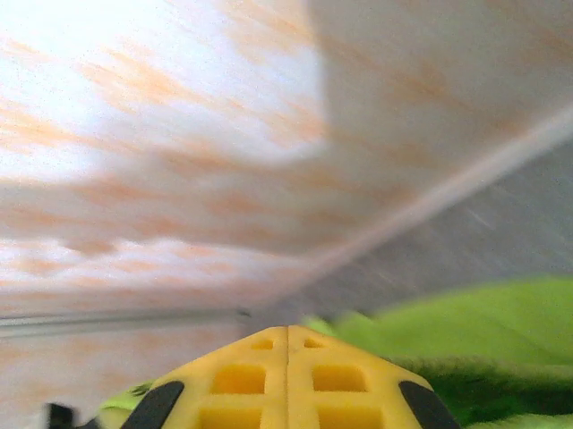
Of the spot at pixel (411, 391) and the spot at pixel (56, 39), nearest the camera position is the spot at pixel (411, 391).
The camera's distance to the spot at pixel (43, 221) comes out to 36.2 cm.
The estimated depth of the spot at pixel (527, 150) from the camera is 33.9 cm.
The z-distance from the camera to the spot at pixel (395, 231) is 47.0 cm.
Looking through the camera, the spot at pixel (312, 179) is about 36.6 cm away.
From the look of it, the spot at pixel (93, 20) is 18.2 cm from the camera.
Going straight from the spot at pixel (56, 39) to the spot at pixel (93, 20) covers 2.6 cm.
The actual distance between the spot at pixel (527, 150) and the spot at pixel (395, 231) is close to 18.1 cm.
